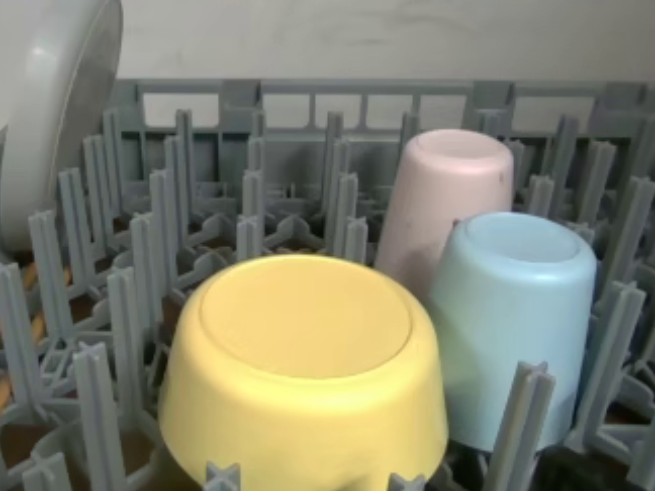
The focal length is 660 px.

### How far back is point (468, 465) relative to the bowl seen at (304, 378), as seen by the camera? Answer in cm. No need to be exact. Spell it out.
eight centimetres

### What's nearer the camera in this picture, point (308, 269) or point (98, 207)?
point (308, 269)

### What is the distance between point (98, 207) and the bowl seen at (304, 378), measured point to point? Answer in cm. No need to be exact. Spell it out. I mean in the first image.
twenty-eight centimetres

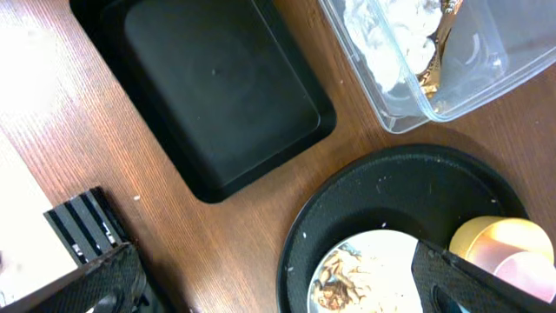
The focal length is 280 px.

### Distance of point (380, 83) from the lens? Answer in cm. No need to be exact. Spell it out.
thirty-five centimetres

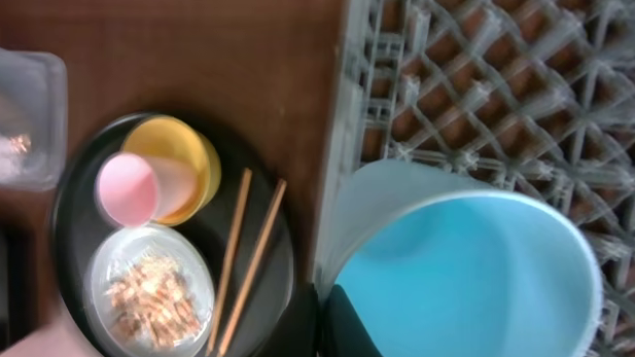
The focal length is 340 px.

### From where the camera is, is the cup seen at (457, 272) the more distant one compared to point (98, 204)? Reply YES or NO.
NO

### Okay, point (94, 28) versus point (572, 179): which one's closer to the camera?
point (572, 179)

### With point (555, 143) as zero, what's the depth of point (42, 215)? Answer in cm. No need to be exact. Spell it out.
eighteen centimetres

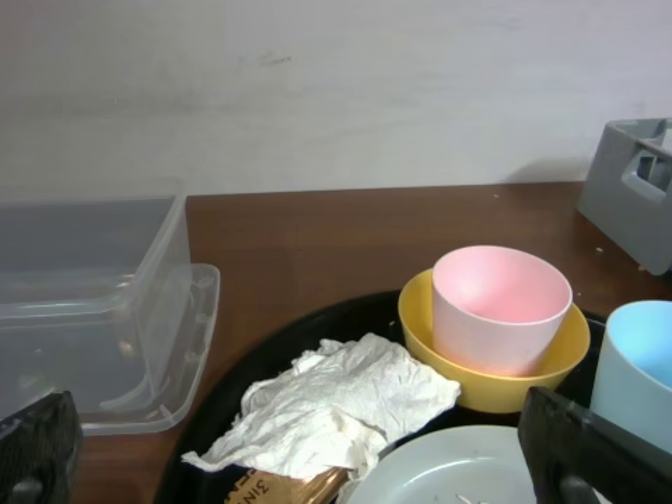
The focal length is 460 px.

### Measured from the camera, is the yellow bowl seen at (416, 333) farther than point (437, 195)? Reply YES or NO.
NO

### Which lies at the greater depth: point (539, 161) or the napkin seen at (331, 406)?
point (539, 161)

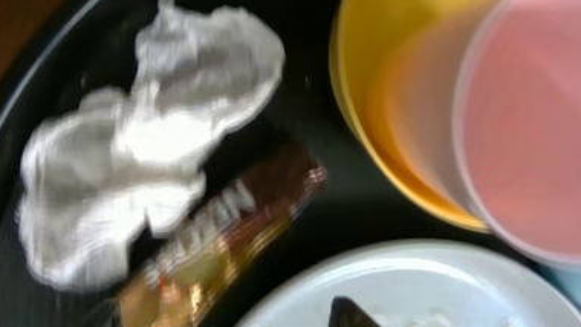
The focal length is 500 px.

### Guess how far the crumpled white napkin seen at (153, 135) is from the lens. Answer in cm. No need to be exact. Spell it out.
seventeen centimetres

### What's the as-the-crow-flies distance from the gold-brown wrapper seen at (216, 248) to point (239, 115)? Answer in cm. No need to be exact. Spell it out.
five centimetres

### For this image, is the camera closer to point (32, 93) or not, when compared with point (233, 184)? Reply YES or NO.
YES

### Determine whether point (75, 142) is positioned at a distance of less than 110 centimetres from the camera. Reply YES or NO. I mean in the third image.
YES

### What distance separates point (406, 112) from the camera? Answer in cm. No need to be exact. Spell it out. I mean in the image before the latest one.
fifty-eight centimetres

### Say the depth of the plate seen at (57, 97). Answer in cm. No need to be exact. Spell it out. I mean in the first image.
thirty-two centimetres

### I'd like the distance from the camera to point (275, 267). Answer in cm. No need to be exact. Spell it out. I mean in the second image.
thirty-seven centimetres

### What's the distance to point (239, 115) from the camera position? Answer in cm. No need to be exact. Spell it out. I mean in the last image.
seventeen centimetres

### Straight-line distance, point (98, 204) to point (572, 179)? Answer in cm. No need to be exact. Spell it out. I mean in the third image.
fifty-six centimetres

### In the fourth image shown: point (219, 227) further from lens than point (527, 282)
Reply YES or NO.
YES

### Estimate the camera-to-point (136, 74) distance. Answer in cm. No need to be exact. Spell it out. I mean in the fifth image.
eighteen centimetres

